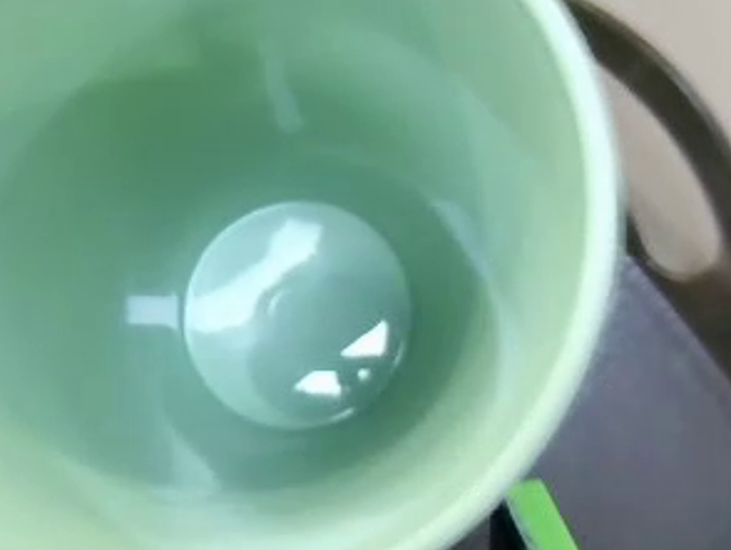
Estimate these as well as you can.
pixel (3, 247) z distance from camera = 4.7 inches
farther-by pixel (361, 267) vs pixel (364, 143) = 1.6 inches
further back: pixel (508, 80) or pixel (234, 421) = Pixel (234, 421)
